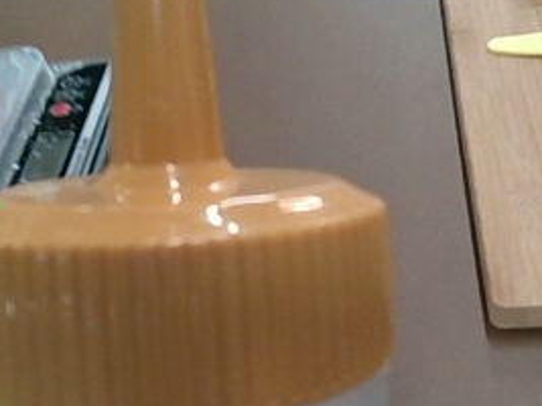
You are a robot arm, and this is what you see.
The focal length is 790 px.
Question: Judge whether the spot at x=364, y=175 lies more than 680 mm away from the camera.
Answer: no

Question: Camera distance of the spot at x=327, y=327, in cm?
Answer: 7.5 cm

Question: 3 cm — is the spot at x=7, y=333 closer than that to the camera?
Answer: no

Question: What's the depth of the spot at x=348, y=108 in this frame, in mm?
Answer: 475 mm

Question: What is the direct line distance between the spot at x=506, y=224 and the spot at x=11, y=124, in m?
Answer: 0.282 m

